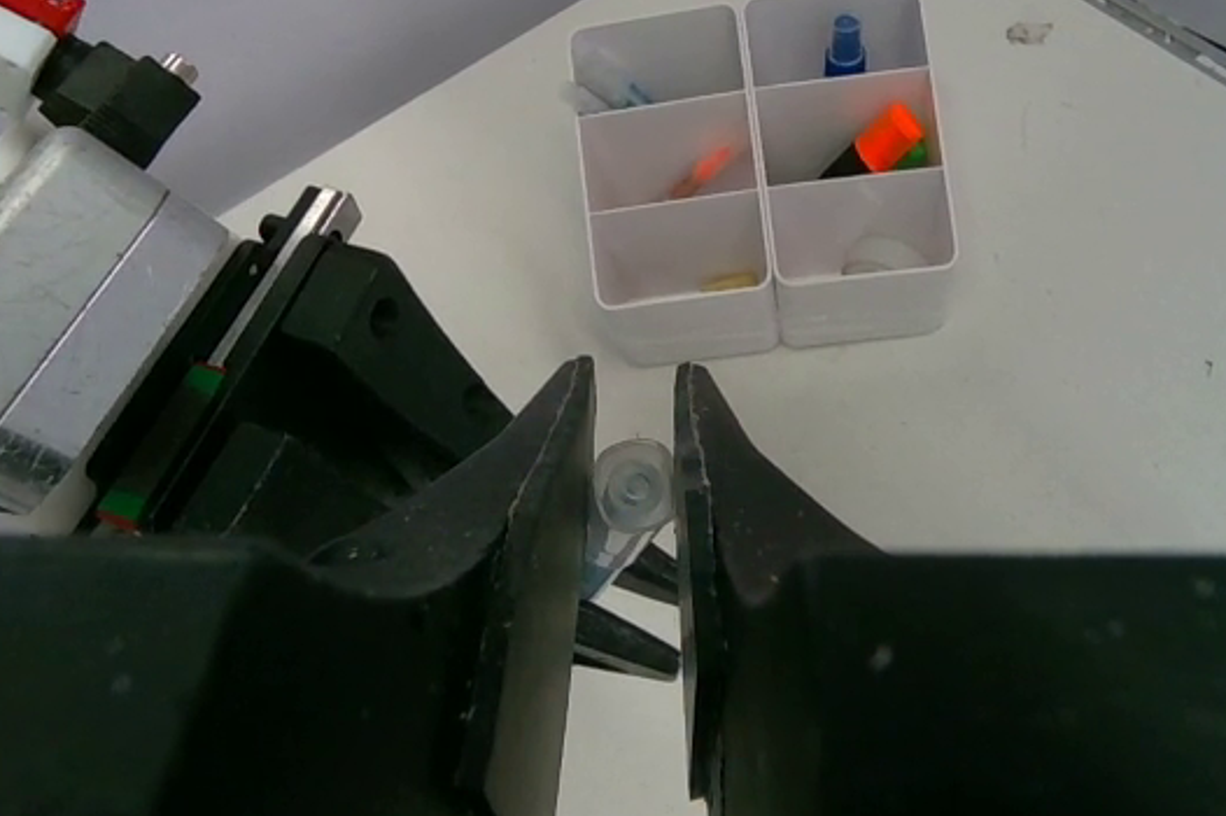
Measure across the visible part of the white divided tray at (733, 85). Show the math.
Real size: about 18.4 cm
Edges: (746, 5), (785, 341)
Size in the image = sqrt((785 - 746)^2 + (341 - 5)^2) = 338 px
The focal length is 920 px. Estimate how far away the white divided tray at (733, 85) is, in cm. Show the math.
Distance = focal length * real size / size in the image = 920 * 18.4 / 338 = 50.1 cm
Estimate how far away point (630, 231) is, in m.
0.496
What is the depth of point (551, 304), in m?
0.561
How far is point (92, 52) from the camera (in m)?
0.112
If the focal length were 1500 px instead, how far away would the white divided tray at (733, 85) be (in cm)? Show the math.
Distance = focal length * real size / size in the image = 1500 * 18.4 / 338 = 81.7 cm
